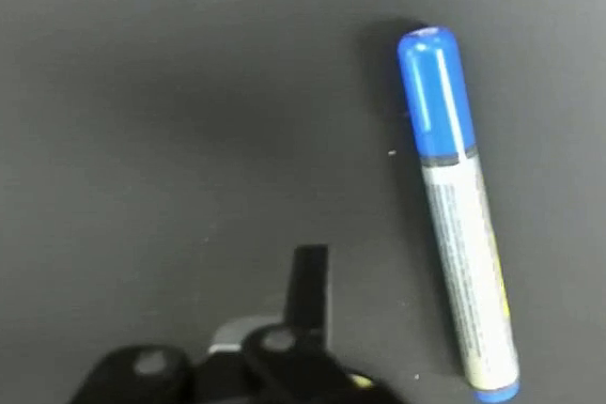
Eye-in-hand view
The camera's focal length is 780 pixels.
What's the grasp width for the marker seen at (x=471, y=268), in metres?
0.019 metres.
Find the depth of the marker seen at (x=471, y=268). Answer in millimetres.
256 millimetres.
